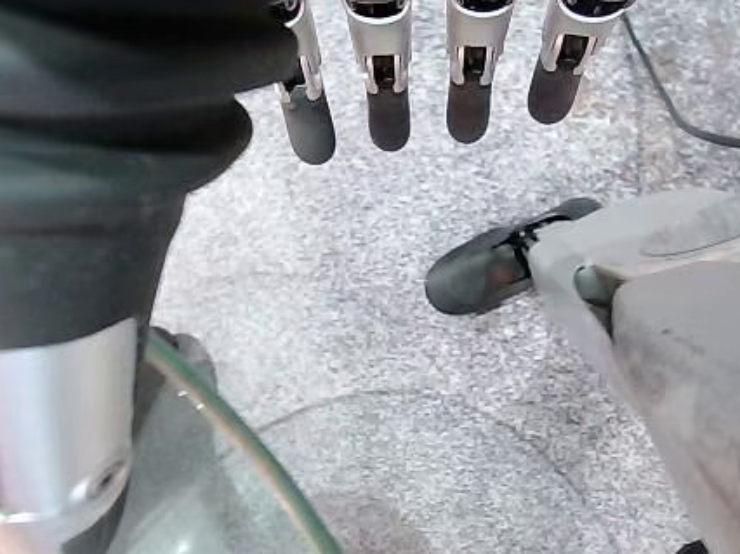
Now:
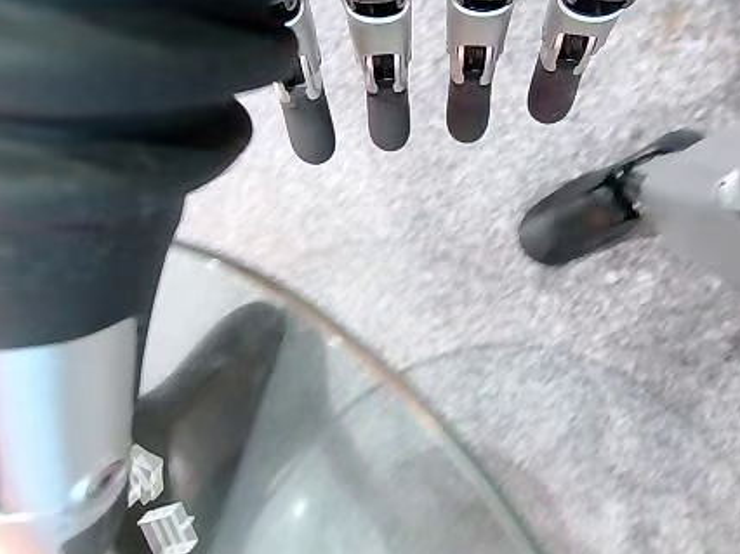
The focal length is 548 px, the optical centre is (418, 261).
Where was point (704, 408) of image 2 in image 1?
[583, 468]
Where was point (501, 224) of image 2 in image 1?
[410, 270]
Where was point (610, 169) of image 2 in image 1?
[515, 227]
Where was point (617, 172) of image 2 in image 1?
[520, 232]
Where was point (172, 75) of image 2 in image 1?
on the gripper
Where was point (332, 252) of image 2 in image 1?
[234, 281]
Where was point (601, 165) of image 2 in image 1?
[509, 223]
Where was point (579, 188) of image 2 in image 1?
[484, 243]
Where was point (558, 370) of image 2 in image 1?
[451, 421]
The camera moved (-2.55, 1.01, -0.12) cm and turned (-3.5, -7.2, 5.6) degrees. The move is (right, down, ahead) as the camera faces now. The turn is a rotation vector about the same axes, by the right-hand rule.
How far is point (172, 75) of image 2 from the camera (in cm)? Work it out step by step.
Match in image 1: it moves with the camera, so can't triangulate
Depth by eye ≈ 4.8 cm
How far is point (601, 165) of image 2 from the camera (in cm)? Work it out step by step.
Match in image 1: (509, 223)
Lens distortion: small
With the camera's turn undone = (509, 223) rotated by (3.5, 7.2, -5.6) degrees = (576, 175)
Parallax in x = 576 - 601 = -25 px
Pixels from centre = 576 - 418 = 158 px
Depth = (focal length * move right - pixels from centre * move ahead) / parallax = (548 * (-2.55) - 158 * (-0.12)) / (-25) = (-1397.4 - (-18.96)) / (-25) = -1378.44 / (-25) = 55.1 cm
